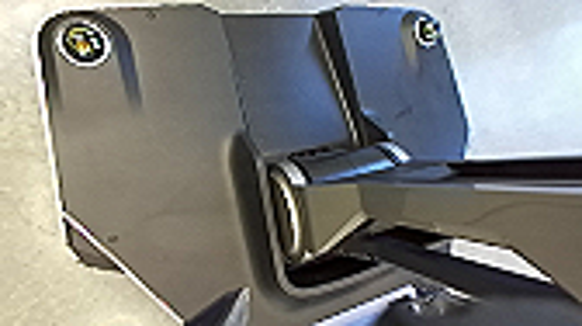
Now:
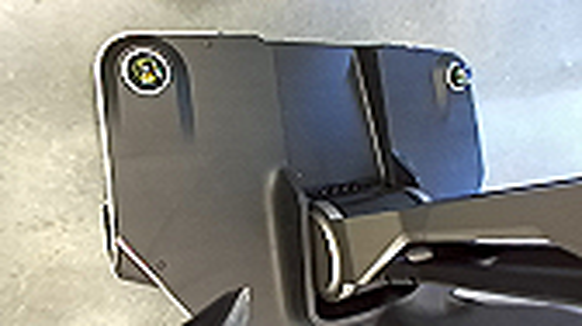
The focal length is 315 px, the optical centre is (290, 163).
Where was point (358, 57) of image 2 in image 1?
[320, 25]
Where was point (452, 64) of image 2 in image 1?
[418, 19]
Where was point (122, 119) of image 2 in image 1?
[63, 93]
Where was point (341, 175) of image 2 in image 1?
[309, 141]
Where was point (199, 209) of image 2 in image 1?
[151, 180]
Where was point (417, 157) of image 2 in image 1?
[391, 117]
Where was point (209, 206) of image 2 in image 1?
[162, 176]
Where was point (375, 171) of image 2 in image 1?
[348, 134]
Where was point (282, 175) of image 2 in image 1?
[239, 140]
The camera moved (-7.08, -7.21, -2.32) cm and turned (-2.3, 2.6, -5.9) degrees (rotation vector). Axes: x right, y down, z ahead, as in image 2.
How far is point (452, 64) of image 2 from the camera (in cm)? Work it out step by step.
Same point in image 1: (418, 19)
Lens distortion: small
With the camera's turn undone = (418, 19) rotated by (2.3, -2.6, 5.9) degrees = (418, 20)
Disparity in y = 20 - 64 = -44 px
Pixels from centre = 20 - 163 = -143 px
Depth = (focal length * move down - pixels from centre * move ahead) / disparity = (315 * (-7.21) - (-143) * (-2.32)) / (-44) = (-2271.15 - 331.76) / (-44) = -2602.91 / (-44) = 59.2 cm
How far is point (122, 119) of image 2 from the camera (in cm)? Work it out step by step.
Same point in image 1: (63, 93)
Lens distortion: small
With the camera's turn undone = (63, 93) rotated by (2.3, -2.6, 5.9) degrees = (47, 52)
Disparity in x = 47 - 122 = -75 px
Pixels from centre = 47 - 290 = -243 px
Depth = (focal length * move right - pixels from centre * move ahead) / disparity = (315 * (-7.08) - (-243) * (-2.32)) / (-75) = (-2230.2 - 563.76) / (-75) = -2793.96 / (-75) = 37.3 cm
